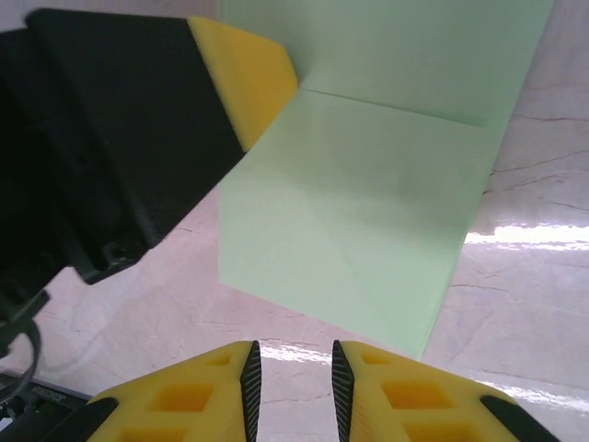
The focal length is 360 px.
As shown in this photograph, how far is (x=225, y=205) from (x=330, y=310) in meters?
0.066

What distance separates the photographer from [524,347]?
12.9 cm

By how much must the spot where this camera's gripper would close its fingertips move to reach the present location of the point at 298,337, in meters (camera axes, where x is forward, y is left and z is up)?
(0.082, -0.003, -0.021)

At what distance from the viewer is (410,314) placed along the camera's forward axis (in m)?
0.143

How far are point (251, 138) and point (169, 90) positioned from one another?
0.023m

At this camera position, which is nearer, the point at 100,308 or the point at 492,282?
the point at 492,282

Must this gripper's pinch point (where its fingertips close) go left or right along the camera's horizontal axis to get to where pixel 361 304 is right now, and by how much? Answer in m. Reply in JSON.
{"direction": "right", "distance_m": 0.028}

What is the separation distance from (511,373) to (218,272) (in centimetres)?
13.1

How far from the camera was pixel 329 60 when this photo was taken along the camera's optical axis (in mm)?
117

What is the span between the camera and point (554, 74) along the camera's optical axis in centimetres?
9.5

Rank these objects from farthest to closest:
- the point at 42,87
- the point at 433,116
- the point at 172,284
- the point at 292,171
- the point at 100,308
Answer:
the point at 100,308 > the point at 172,284 > the point at 292,171 > the point at 433,116 > the point at 42,87

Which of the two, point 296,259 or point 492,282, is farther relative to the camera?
point 296,259

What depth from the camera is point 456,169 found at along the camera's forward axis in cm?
11.5

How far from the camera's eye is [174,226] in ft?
0.312

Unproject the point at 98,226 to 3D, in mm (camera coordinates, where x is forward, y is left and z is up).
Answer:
(95, 51, -1)

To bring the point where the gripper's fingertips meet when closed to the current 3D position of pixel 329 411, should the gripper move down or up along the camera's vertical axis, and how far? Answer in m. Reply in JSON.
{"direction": "down", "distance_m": 0.063}

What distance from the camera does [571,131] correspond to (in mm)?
98

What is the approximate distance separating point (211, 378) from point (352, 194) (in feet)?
0.276

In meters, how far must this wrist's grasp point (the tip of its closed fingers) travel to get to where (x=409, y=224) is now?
0.064

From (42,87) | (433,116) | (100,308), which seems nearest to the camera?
(42,87)

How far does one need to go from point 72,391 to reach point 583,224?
0.389m

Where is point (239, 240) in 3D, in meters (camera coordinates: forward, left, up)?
(0.165, 0.023, -0.008)

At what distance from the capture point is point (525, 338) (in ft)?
0.417

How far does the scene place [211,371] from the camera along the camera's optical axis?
0.237ft

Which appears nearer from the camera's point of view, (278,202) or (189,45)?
(189,45)

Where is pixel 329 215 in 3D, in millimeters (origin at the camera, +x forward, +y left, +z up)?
(140, -15, 2)

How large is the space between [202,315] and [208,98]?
0.454ft
